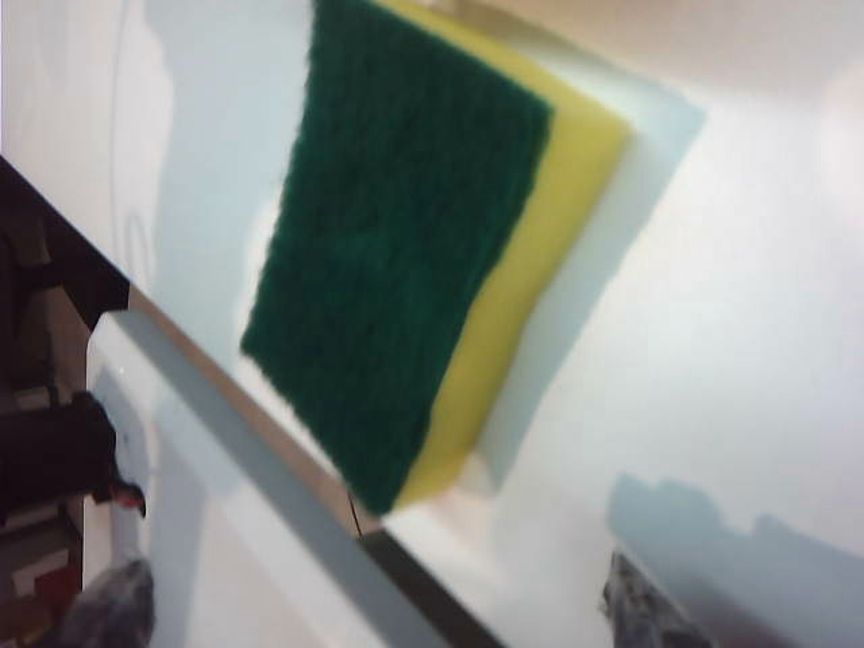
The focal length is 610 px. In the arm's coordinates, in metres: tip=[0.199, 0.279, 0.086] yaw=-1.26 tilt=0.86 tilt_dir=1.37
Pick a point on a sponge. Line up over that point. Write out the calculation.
Sponge: at (451, 168)
Where the gripper would land: (589, 463)
Error right in the image ≈ -0.017 m
Error up in the image ≈ 0.062 m
Image right, in the arm's axes = (cos(yaw), sin(yaw)) = (cos(-1.26), sin(-1.26)) = (0.306, -0.952)
Image up, in the arm's axes = (-sin(yaw), cos(yaw)) = (0.952, 0.306)
Move = error right · image right + error up · image up = -0.017 · (0.306, -0.952) + 0.062 · (0.952, 0.306) = (0.054, 0.035) m
Goal = tip + move = (0.199, 0.279) + (0.054, 0.035) = (0.253, 0.314) m
Distance to move = √(0.054² + 0.035²) = 0.064 m
Lined up before the move (within 0.02 m)? 0.064 ≥ 0.02, so no
